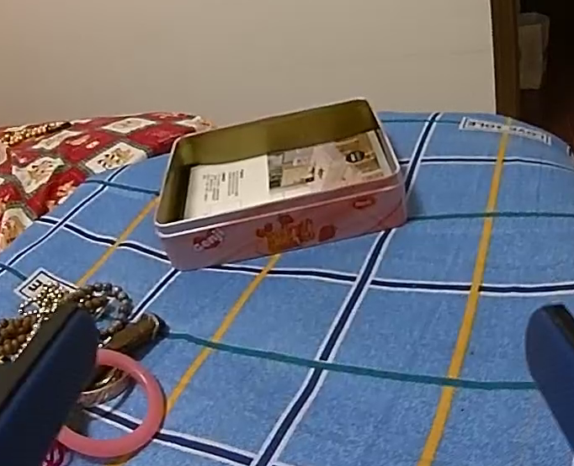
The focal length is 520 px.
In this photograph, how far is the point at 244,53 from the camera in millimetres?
1541

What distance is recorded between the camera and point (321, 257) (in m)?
0.391

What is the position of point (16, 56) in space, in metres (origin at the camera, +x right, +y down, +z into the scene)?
(-1.121, -0.683, 1.815)

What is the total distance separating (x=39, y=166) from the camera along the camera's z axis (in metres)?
0.658

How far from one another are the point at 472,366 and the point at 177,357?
0.189 m

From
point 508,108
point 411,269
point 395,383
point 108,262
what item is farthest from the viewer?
point 508,108

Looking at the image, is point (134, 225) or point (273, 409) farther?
point (134, 225)

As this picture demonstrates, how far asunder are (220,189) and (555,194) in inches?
12.04

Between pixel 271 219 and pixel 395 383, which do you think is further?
pixel 271 219

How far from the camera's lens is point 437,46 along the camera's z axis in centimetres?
135.5

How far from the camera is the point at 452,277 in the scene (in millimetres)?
340

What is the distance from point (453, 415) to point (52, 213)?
0.440 m

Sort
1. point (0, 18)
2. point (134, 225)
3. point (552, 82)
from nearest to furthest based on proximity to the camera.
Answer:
point (134, 225), point (0, 18), point (552, 82)

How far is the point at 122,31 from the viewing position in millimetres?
1614

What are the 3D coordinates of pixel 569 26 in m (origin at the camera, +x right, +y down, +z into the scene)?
(1.604, -1.125, 2.427)

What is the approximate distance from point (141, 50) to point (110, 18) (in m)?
0.166

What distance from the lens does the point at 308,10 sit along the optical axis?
1.398m

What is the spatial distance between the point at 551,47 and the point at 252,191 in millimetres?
2383

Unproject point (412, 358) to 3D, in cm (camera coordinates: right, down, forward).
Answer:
(7.3, 7.6, 29.3)

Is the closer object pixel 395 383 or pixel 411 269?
pixel 395 383

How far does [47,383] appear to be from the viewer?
8.8 cm

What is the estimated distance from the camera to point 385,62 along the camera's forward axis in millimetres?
1429

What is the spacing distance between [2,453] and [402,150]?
45.4 cm
